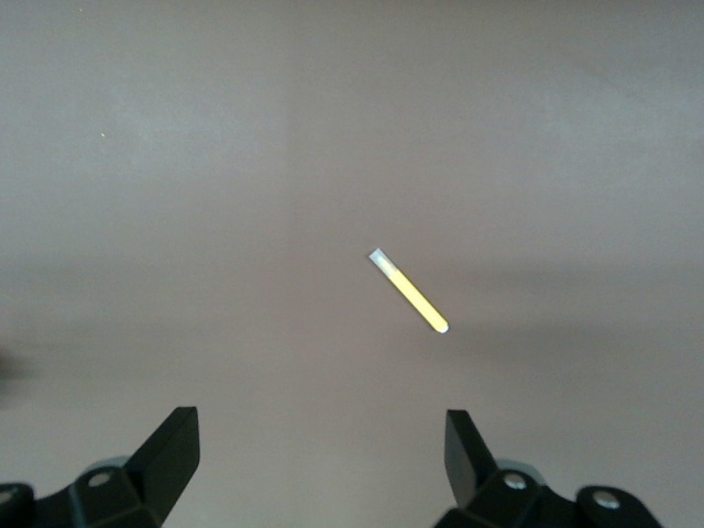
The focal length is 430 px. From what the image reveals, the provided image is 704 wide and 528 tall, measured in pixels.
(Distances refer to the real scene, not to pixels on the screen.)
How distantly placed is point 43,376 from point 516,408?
615mm

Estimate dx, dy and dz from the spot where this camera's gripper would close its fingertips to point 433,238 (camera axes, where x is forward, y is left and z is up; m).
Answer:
(0.342, -0.105, 0.092)

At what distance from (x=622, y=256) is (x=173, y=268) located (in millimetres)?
542

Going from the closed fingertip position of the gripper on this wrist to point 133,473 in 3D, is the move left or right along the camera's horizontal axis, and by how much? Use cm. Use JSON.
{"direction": "left", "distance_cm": 4.9}

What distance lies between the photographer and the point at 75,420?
0.560m

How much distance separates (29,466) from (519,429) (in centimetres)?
66.2

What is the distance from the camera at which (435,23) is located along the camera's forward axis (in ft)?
1.504

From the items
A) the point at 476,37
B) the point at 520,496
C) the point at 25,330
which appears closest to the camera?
the point at 520,496

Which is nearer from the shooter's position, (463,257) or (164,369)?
(463,257)

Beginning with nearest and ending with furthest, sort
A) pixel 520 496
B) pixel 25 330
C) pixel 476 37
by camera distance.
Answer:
pixel 520 496 → pixel 476 37 → pixel 25 330

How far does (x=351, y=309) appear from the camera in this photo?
52.5 centimetres

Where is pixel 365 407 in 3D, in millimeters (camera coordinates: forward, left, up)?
(550, -14, -184)

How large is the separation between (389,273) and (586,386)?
0.295 meters

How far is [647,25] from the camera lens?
1.495 feet

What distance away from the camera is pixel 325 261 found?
513 millimetres

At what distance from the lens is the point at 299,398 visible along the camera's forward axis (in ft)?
1.803

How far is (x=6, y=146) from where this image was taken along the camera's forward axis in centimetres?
49.1

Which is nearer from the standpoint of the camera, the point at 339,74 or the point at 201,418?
the point at 339,74

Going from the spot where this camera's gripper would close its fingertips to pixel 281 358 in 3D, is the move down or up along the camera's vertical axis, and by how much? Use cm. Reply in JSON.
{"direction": "down", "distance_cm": 5.7}

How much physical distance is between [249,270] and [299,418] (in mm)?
206

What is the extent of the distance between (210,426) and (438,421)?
299 mm

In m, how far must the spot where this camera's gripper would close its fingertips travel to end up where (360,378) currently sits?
0.388

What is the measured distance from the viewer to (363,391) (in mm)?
546

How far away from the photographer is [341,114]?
1.571 feet

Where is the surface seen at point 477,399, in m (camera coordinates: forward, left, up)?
(0.546, -0.158, -0.173)

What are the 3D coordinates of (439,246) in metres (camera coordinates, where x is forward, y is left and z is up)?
(0.507, -0.101, 0.022)
